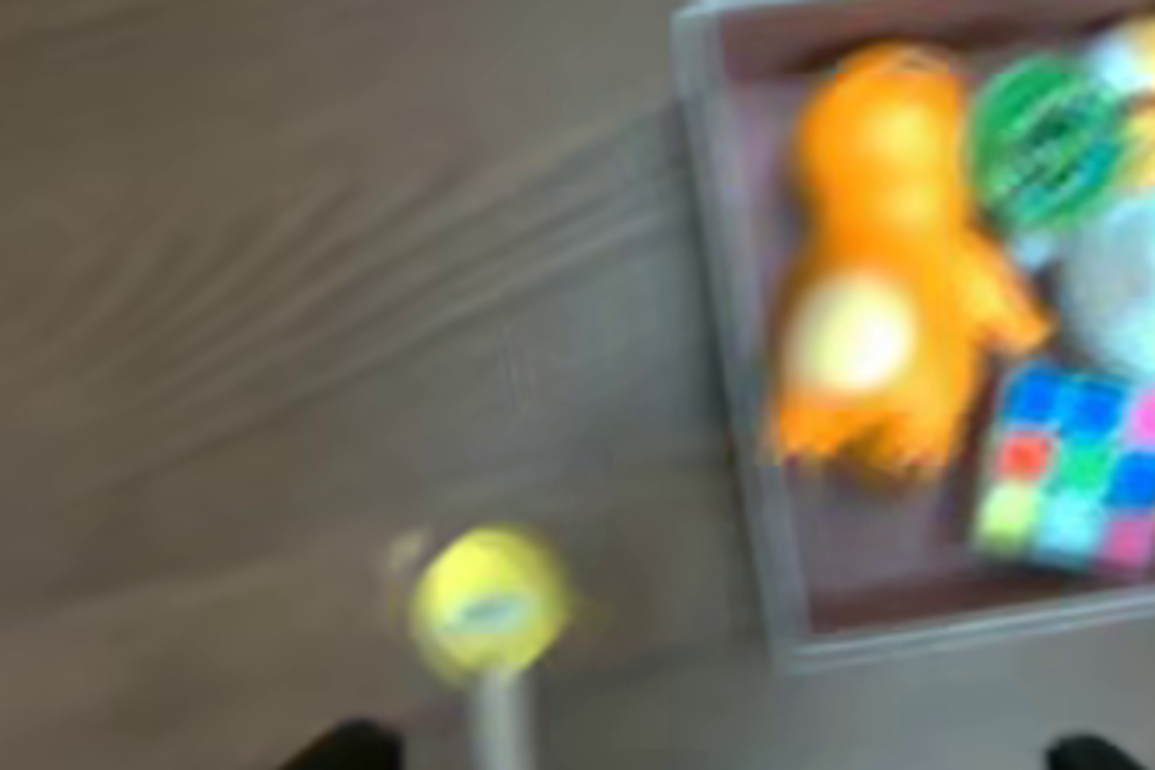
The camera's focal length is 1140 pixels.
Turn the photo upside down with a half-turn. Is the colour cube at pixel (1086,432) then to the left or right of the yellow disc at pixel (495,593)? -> left
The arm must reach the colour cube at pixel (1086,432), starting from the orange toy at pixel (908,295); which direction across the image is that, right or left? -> right
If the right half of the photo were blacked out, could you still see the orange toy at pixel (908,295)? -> no
